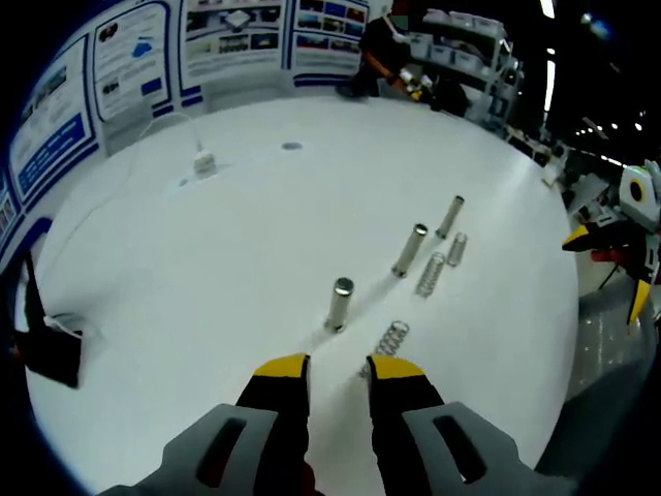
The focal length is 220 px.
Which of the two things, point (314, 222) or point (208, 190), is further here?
point (208, 190)

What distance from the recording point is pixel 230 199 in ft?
0.841

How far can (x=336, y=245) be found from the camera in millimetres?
220

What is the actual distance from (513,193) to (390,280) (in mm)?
481

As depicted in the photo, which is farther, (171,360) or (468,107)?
(468,107)

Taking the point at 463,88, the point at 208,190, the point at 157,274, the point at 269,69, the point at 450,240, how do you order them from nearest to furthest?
the point at 157,274
the point at 450,240
the point at 208,190
the point at 269,69
the point at 463,88

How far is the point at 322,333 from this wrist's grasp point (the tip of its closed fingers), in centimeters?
4.5

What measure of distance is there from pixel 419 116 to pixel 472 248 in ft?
2.881

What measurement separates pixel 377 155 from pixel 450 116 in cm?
125.2

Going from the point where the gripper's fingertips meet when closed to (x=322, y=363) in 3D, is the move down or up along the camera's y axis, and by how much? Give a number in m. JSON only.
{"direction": "down", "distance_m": 0.020}

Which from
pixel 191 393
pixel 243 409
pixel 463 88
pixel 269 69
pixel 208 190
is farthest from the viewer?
pixel 463 88

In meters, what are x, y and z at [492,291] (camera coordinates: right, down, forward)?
(0.177, 0.043, 0.197)

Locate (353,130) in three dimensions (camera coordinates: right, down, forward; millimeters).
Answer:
(48, -304, 483)

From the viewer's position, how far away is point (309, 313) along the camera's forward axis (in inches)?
6.65

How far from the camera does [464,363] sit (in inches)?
5.73

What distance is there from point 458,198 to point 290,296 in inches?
7.75

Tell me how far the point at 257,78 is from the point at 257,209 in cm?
83.5

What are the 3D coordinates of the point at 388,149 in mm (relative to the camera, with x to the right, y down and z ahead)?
(116, -220, 419)

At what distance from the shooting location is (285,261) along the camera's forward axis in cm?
20.0

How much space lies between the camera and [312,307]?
6.80 inches

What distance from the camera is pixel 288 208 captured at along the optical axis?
9.94 inches

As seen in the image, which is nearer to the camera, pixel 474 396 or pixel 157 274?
pixel 474 396

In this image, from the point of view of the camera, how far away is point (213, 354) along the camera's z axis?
0.135m

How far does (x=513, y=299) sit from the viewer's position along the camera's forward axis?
192 mm

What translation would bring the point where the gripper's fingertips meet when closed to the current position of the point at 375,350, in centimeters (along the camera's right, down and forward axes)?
(2.8, 1.5, 3.7)

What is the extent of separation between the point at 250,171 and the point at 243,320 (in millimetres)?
242

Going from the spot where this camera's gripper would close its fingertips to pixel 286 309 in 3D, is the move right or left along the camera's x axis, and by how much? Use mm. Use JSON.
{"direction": "left", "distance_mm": 42}
